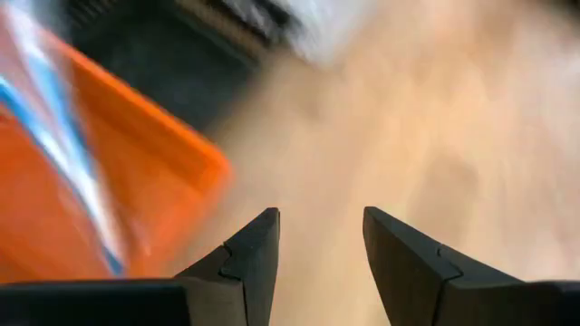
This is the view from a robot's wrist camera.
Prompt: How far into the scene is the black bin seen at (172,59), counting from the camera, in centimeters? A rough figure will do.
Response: It's roughly 22 centimeters from the lens.

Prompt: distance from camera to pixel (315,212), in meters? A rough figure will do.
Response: The depth is 0.21 meters.

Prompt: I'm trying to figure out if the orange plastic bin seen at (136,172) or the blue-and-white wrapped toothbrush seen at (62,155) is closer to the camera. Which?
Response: the blue-and-white wrapped toothbrush

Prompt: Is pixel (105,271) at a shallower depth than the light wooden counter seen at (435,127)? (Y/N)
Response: Y

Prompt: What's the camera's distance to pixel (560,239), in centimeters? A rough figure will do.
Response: Looks like 24 centimeters.

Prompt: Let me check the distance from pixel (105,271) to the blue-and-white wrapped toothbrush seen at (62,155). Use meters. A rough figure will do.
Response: Straight line: 0.07 meters.

